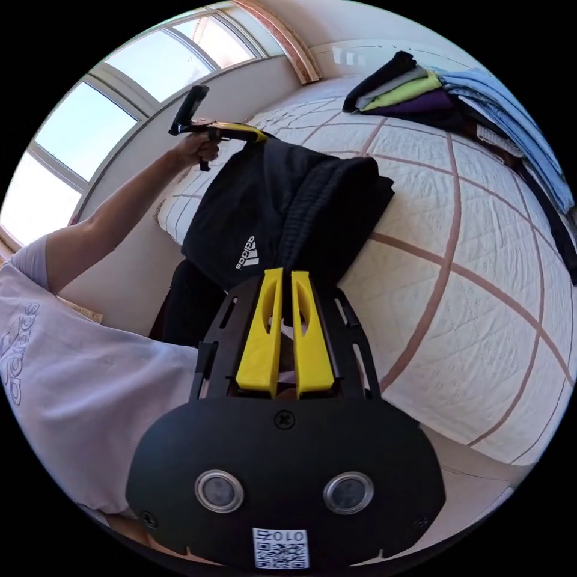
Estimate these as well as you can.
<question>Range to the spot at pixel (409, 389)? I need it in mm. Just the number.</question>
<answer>145</answer>
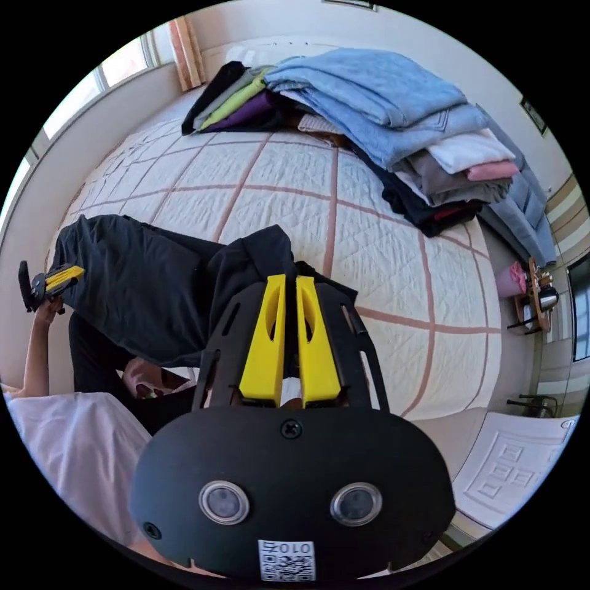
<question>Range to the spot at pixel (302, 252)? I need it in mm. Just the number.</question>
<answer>260</answer>
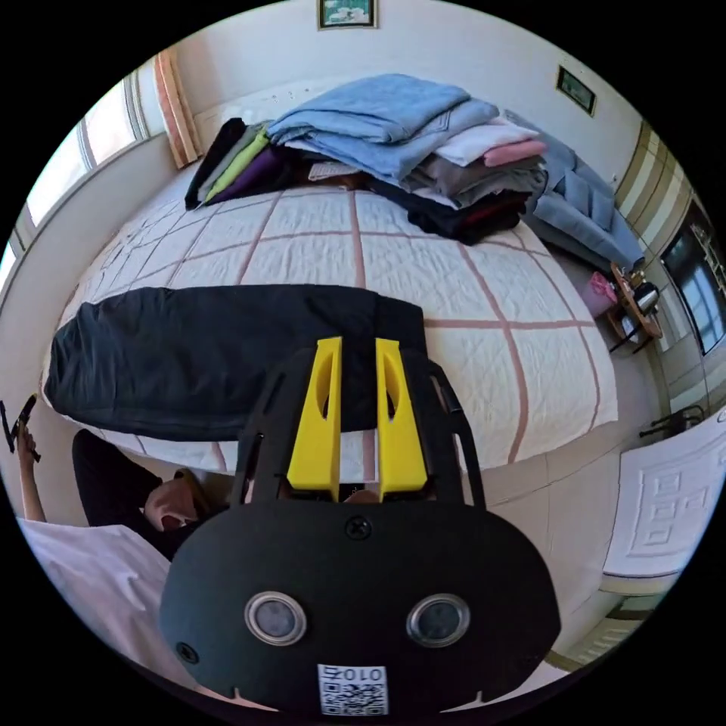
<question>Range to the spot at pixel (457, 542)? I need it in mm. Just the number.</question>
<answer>40</answer>
